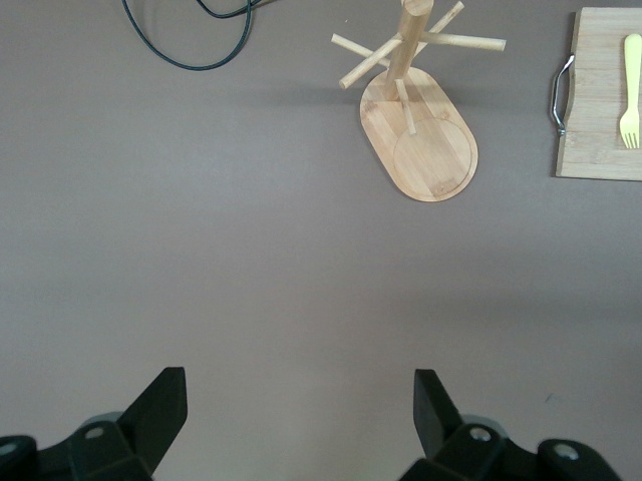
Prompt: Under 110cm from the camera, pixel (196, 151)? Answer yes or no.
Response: Yes.

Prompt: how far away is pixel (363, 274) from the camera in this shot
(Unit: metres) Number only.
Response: 0.64

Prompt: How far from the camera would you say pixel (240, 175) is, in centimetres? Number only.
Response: 64

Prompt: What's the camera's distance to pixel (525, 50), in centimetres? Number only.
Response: 58

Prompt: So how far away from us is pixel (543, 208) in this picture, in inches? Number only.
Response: 24

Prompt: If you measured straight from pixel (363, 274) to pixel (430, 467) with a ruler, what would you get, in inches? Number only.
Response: 22

